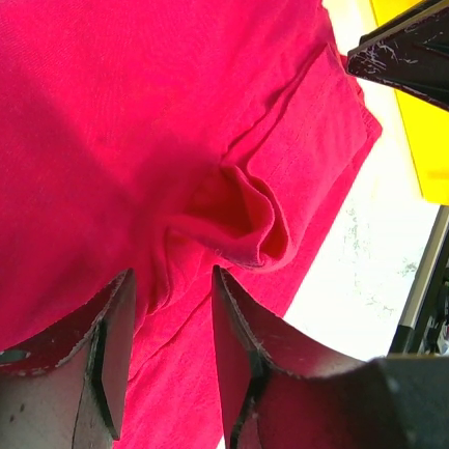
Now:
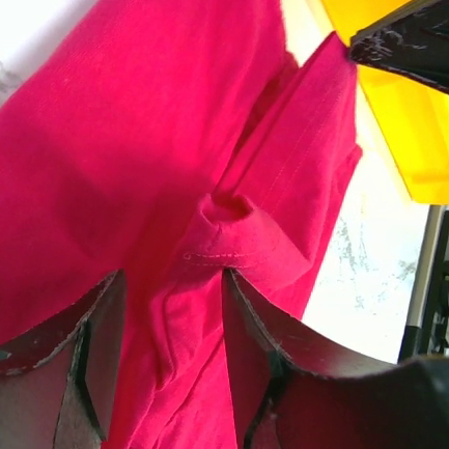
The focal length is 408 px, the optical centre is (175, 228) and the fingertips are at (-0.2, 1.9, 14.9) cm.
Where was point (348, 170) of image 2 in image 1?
[366, 147]
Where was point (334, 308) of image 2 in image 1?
[332, 287]
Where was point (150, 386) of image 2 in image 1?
[142, 309]
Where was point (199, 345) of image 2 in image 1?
[195, 280]
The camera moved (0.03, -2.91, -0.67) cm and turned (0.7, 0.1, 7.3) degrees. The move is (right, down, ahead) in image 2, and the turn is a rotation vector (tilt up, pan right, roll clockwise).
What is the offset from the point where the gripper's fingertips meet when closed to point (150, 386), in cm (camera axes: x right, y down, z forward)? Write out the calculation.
Match in image 1: (142, 309)
Lens distortion: small
Corrected for the turn = (142, 309) rotated by (-0.7, -0.1, -7.3) degrees = (152, 318)
Shift in y = 318 − 386 = -68 px
Pixels from centre = 318 − 228 = 90 px
Depth = (focal length × move down − pixels from centre × move ahead) ÷ shift = (408 × (-2.91) − 90 × (-0.67)) ÷ (-68) = (-1187.28 − (-60.3)) ÷ (-68) = -1126.98 ÷ (-68) = 16.6 cm
Right of the camera = (x − centre x) × depth ÷ focal length = (150 − 175) × 16.6 ÷ 408 = -1.0 cm
Down from the camera = (y − centre y) × depth ÷ focal length = (386 − 228) × 16.6 ÷ 408 = 6.4 cm
Offset = (right, down, depth) − fingertips = (-1.0, 6.4, 16.6) − (-0.2, 1.9, 14.9) = (-0.8, 4.5, 1.7) cm
Between the fingers? no
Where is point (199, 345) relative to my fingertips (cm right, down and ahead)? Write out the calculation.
Match in image 1: (195, 280)
Lens distortion: small
Corrected for the turn = (195, 280) rotated by (-0.7, -0.1, -7.3) degrees = (201, 282)
Shift in y = 282 − 345 = -63 px
Pixels from centre = 282 − 228 = 54 px
Depth = (focal length × move down − pixels from centre × move ahead) ÷ shift = (408 × (-2.91) − 54 × (-0.67)) ÷ (-63) = (-1187.28 − (-36.18)) ÷ (-63) = -1151.1 ÷ (-63) = 18.3 cm
Right of the camera = (x − centre x) × depth ÷ focal length = (199 − 175) × 18.3 ÷ 408 = 1.1 cm
Down from the camera = (y − centre y) × depth ÷ focal length = (345 − 228) × 18.3 ÷ 408 = 5.2 cm
Offset = (right, down, depth) − fingertips = (1.1, 5.2, 18.3) − (-0.2, 1.9, 14.9) = (1.3, 3.3, 3.4) cm
Between the fingers? no
